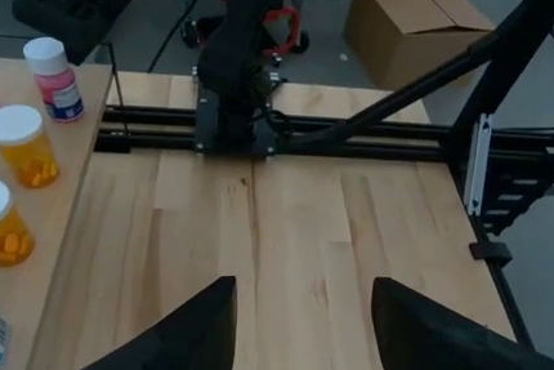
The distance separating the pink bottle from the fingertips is 16.0 in.
